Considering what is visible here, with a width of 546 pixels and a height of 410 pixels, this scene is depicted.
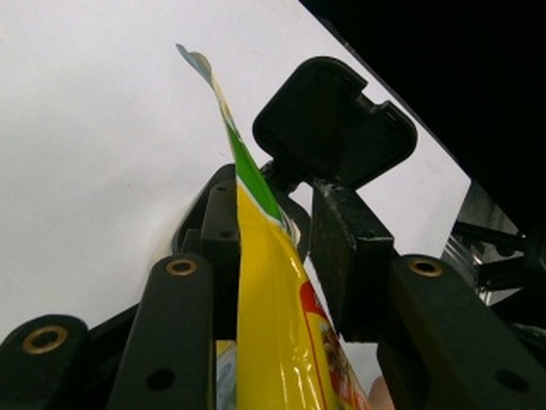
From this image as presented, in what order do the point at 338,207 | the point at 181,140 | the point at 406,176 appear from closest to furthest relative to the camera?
the point at 338,207 → the point at 181,140 → the point at 406,176

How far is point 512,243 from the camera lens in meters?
1.298

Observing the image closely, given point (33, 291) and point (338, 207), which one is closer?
point (338, 207)

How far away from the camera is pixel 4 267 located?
0.215 meters

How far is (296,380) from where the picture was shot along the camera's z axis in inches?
2.72

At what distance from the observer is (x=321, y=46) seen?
430 millimetres

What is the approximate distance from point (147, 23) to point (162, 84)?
64 mm

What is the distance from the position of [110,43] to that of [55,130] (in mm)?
95

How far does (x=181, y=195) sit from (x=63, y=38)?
0.158 m

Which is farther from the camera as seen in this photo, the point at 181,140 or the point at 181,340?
the point at 181,140

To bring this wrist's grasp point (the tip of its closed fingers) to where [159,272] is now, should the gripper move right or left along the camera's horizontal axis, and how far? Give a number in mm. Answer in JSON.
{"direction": "left", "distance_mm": 23}

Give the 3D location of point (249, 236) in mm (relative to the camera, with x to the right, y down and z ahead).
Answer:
(-6, 8, 90)

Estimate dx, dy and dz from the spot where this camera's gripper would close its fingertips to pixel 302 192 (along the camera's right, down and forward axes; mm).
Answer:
(27, -14, 237)

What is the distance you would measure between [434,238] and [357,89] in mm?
282

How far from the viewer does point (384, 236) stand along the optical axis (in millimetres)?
80

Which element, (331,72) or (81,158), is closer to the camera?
(331,72)

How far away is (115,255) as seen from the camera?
0.250 metres

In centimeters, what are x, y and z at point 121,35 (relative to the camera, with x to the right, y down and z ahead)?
(-13.0, -14.6, 30.8)

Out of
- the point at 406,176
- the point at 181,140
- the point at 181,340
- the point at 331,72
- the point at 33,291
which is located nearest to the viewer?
the point at 181,340

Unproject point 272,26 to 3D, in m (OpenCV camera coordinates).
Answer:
(-0.002, -0.193, 0.401)

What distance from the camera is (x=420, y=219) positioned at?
0.411m

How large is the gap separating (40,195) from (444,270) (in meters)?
0.252

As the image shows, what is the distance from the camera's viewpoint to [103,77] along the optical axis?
28.7cm

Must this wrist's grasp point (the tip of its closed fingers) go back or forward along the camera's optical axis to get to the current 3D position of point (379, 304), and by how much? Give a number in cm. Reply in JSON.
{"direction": "back", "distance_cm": 2.8}

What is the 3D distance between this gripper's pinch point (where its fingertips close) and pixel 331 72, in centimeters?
9.7

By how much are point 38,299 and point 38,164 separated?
92mm

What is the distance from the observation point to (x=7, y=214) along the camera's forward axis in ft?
0.737
